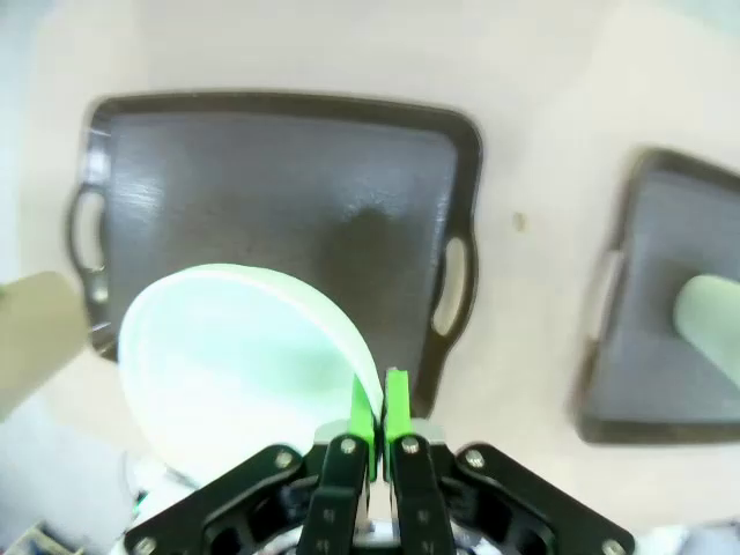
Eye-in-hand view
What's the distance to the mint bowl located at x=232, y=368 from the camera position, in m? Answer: Somewhere near 0.17 metres.
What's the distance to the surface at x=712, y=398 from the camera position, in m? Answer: Somewhere near 0.35 metres.
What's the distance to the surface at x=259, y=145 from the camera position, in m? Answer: Somewhere near 0.35 metres.
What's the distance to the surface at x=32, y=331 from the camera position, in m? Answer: Somewhere near 0.17 metres.
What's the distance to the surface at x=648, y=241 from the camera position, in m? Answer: Somewhere near 0.32 metres.
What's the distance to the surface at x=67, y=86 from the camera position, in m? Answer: Somewhere near 0.36 metres.
